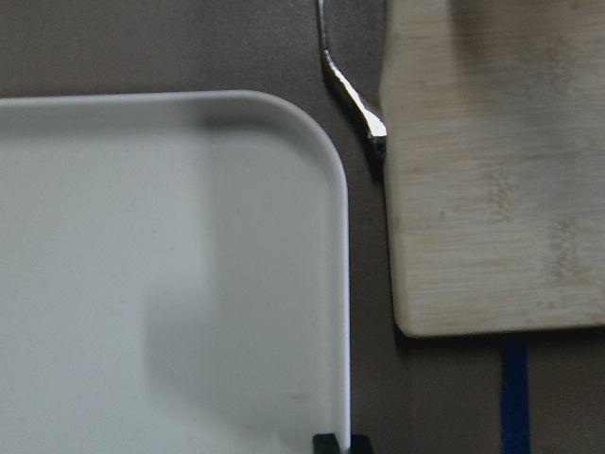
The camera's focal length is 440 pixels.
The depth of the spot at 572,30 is 13 cm.
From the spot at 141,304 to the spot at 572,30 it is 17 cm.
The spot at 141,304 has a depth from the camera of 15 cm.
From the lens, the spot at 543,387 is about 15 cm away.
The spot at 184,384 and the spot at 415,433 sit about 8 cm from each other.
